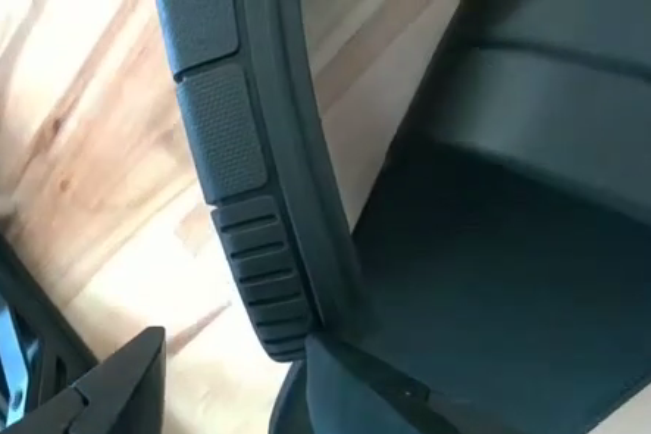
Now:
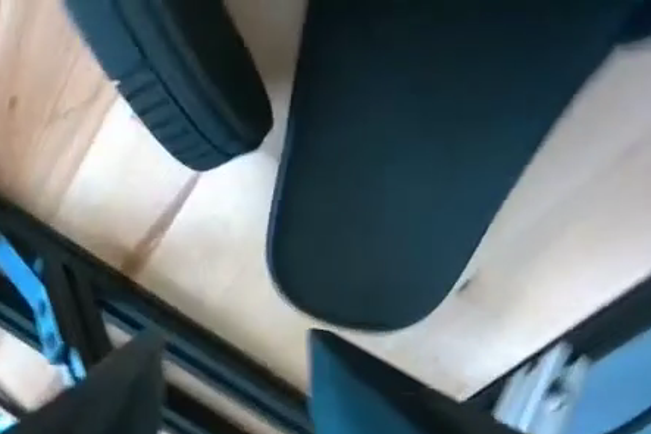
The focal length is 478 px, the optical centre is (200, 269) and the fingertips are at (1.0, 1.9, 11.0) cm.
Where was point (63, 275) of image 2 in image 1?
[54, 368]
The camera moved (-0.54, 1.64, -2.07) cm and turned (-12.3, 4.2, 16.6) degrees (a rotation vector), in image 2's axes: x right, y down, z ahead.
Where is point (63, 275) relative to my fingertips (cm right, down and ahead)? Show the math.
Same point in image 1: (54, 368)
Lens distortion: small
Without the rotation = (54, 368) rotated by (12.3, -4.2, -16.6) degrees = (40, 309)
Parallax in y = 309 - 275 = 34 px
Pixels from centre = 309 - 269 = 40 px
Depth = (focal length * move down - pixels from centre * move ahead) / parallax = (478 * 1.64 - 40 * (-2.07)) / 34 = (783.92 - (-82.8)) / 34 = 866.72 / 34 = 25.5 cm
Right of the camera = (x - centre x) * depth / focal length = (63 - 200) * 25.5 / 478 = -7.3 cm
Down from the camera = (y - centre y) * depth / focal length = (275 - 269) * 25.5 / 478 = 0.3 cm
Offset = (right, down, depth) - fingertips = (-7.3, 0.3, 25.5) - (1.0, 1.9, 11.0) = (-8.3, -1.6, 14.5) cm
Would the fingertips close on that exact spot? no
